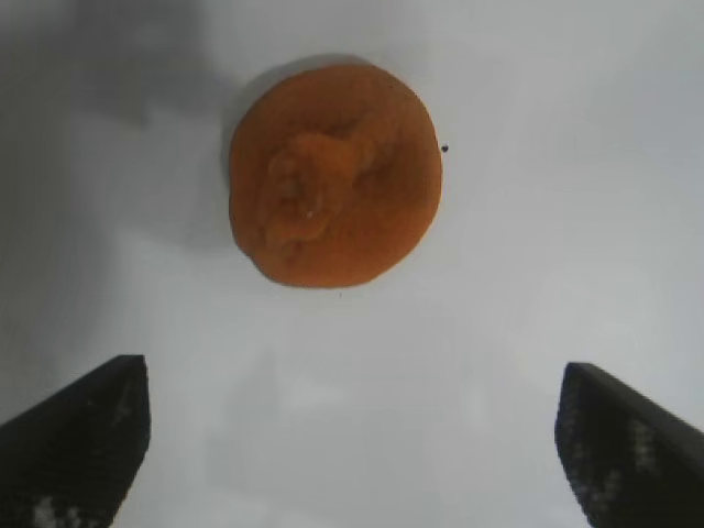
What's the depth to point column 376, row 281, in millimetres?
Looks like 250 mm.
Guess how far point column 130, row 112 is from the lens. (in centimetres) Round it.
Its depth is about 25 cm.
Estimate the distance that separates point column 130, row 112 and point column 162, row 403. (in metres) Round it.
0.13 m
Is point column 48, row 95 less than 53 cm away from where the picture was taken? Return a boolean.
true
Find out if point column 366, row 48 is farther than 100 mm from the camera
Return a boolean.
true
